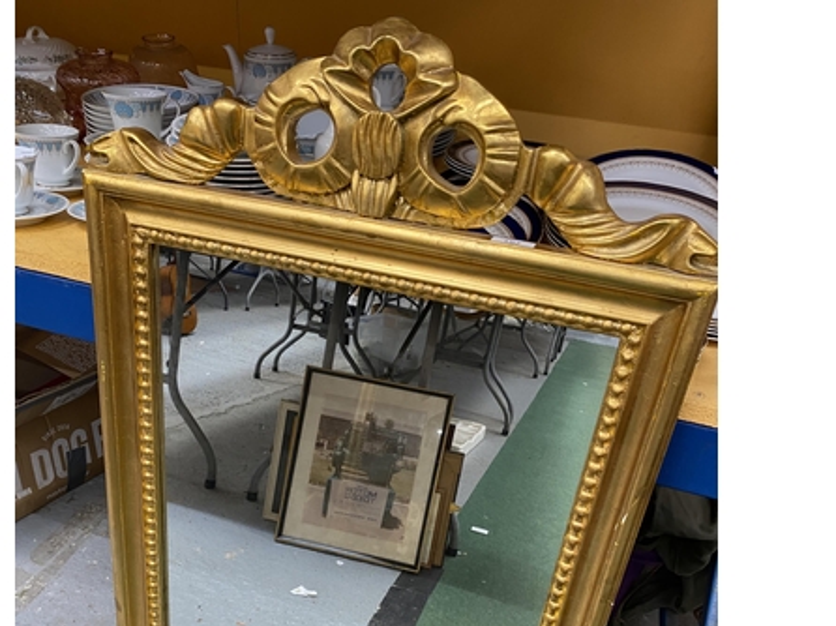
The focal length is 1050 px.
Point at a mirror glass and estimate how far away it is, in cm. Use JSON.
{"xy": [357, 608], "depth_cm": 136.3}
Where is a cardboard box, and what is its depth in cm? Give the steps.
Location: (55, 417)
Edges: (51, 501), (57, 336)
Apparent size = sqrt((57 - 51)^2 + (501 - 336)^2) = 165 px
True size: about 28.1 cm
Depth = focal length * true size / apparent size = 1050 * 28.1 / 165 = 178.8 cm
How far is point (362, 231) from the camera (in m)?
1.01
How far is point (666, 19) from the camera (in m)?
1.49
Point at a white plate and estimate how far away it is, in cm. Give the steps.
Location: (664, 207)
Edges: (608, 182), (716, 304)
Apparent size = sqrt((716 - 608)^2 + (304 - 182)^2) = 163 px
True size: about 18.7 cm
Depth = focal length * true size / apparent size = 1050 * 18.7 / 163 = 120.5 cm
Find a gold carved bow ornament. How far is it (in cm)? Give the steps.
Location: (402, 152)
Edges: (98, 141), (716, 248)
Apparent size = sqrt((716 - 98)^2 + (248 - 141)^2) = 627 px
True size: about 58.7 cm
Depth = focal length * true size / apparent size = 1050 * 58.7 / 627 = 98.3 cm
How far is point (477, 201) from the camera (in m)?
0.98
